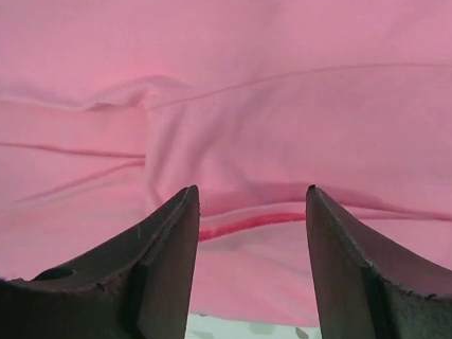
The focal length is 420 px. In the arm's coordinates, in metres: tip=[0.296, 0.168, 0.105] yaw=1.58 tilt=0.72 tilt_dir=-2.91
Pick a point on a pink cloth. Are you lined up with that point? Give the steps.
Pink cloth: at (386, 60)
Spot straight below the gripper: (283, 150)
Gap right in the picture ≈ 0.053 m
Gap up in the picture ≈ 0.051 m
Picture right, in the arm's axes = (cos(yaw), sin(yaw)) = (cos(1.58), sin(1.58)) = (-0.009, 1.000)
Picture up, in the arm's axes = (-sin(yaw), cos(yaw)) = (-1.000, -0.009)
Move = gap right · picture right + gap up · picture up = 0.053 · (-0.009, 1.000) + 0.051 · (-1.000, -0.009) = (-0.051, 0.053) m
New position = tip + move = (0.296, 0.168) + (-0.051, 0.053) = (0.245, 0.221) m
Length of the move = √((-0.051)² + 0.053²) = 0.074 m
Lined up (within 0.02 m)? 0.074 ≥ 0.02, so no
